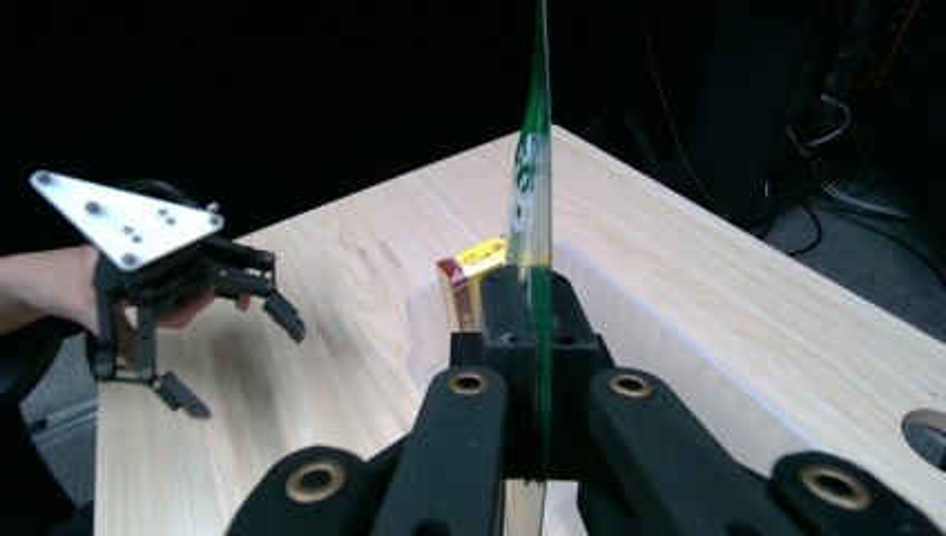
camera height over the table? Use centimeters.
approximately 33 centimetres
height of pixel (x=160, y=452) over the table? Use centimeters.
approximately 0 centimetres
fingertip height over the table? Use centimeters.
approximately 25 centimetres
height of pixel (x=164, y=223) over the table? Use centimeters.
approximately 18 centimetres
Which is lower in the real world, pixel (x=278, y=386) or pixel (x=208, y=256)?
pixel (x=278, y=386)
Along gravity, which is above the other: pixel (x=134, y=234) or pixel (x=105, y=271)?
pixel (x=134, y=234)
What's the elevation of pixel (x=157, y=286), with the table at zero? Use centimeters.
approximately 13 centimetres
